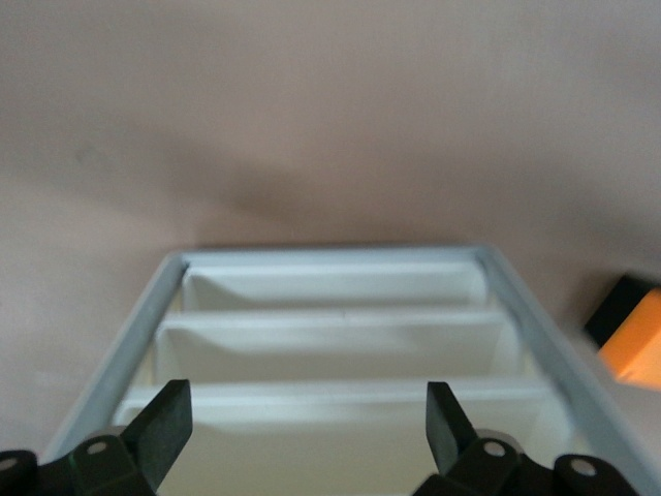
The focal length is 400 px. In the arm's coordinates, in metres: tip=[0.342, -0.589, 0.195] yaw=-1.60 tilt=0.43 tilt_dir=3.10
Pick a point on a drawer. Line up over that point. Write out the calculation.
Drawer: pixel (331, 342)
Where the gripper would land: (321, 207)
Gap right in the picture: about 0.006 m
Gap up in the picture: about -0.069 m
Picture right, in the arm's axes = (cos(yaw), sin(yaw)) = (cos(-1.60), sin(-1.60)) = (-0.029, -1.000)
Picture up, in the arm's axes = (-sin(yaw), cos(yaw)) = (1.000, -0.029)
Move = gap right * picture right + gap up * picture up = 0.006 * (-0.029, -1.000) + (-0.069) * (1.000, -0.029) = (-0.069, -0.004) m
Target = tip + move = (0.342, -0.589) + (-0.069, -0.004) = (0.273, -0.593) m
Distance to move = sqrt((-0.069)^2 + (-0.004)^2) = 0.069 m
Lined up before moving (within 0.02 m)? 0.069 >= 0.02, so no
